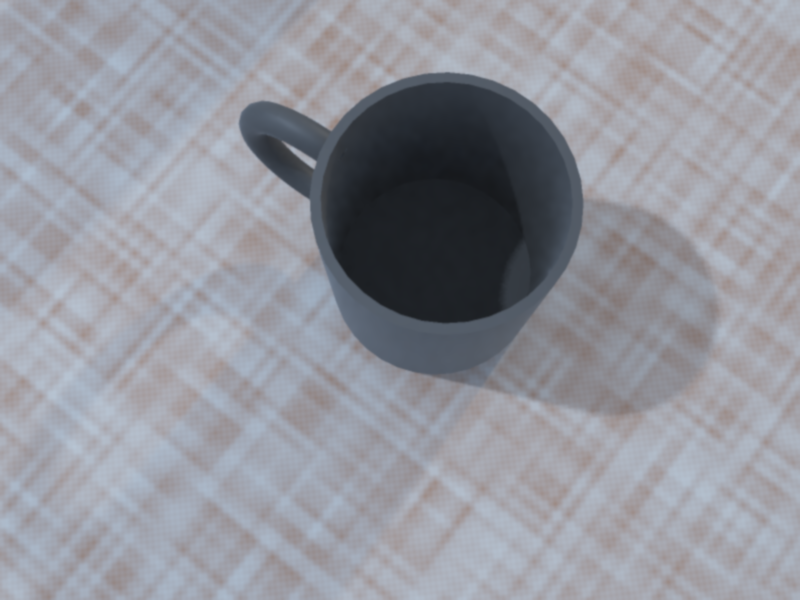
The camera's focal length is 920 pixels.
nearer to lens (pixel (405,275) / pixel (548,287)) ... Pixel (548,287).
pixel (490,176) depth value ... 0.32 m.
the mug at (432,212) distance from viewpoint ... 0.34 m.
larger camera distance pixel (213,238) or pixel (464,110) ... Pixel (213,238).
